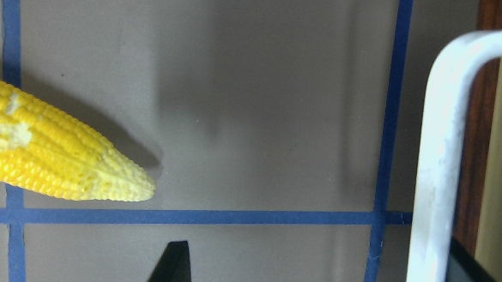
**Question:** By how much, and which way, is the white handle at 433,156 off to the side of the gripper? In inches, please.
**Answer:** 1.7 to the right

